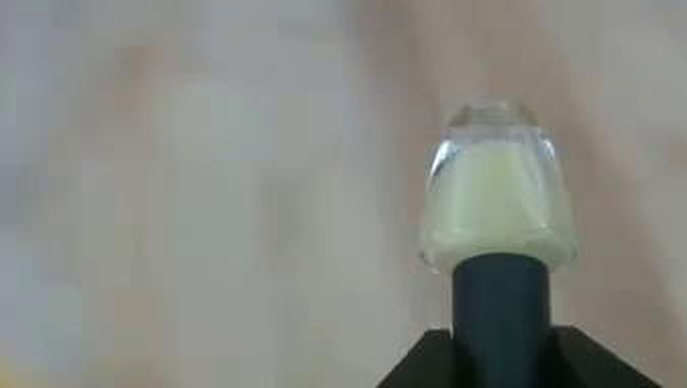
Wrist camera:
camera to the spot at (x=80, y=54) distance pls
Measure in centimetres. It's roughly 37.2 cm from the lens.
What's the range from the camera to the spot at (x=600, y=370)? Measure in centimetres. The camera is 8.2 cm from the spot at (x=600, y=370).
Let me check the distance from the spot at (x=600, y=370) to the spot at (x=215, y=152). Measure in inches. Looks like 9.3 in.
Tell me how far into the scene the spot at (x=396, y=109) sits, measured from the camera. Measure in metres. Maybe 0.272 m.
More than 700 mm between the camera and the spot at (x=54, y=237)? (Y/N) N
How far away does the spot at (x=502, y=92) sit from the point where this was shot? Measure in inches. I'd estimate 10.1 in.
